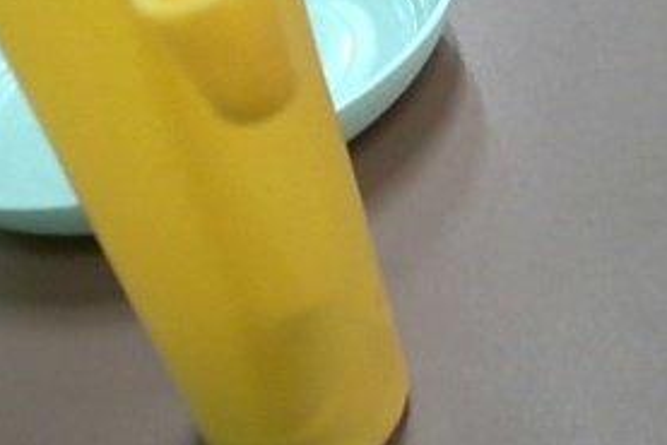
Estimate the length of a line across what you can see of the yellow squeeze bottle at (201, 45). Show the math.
Physical size ~ 4.3 cm
Endpoints: (26, 93), (307, 17)
Size in the image = sqrt((307 - 26)**2 + (93 - 17)**2) = 291 px
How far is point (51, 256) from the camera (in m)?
0.28
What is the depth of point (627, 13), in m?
0.29
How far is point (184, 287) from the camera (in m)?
0.15
